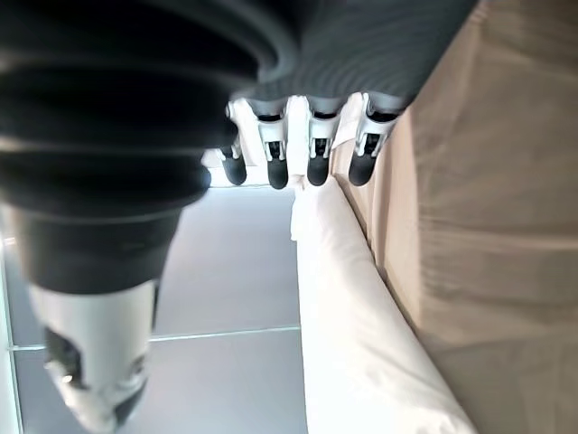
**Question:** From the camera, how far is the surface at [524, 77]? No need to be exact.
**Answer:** Around 13 in

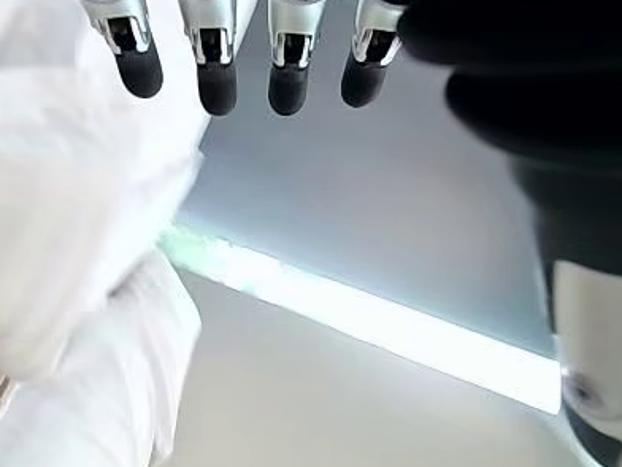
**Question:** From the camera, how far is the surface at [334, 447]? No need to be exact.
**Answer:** Around 42 in

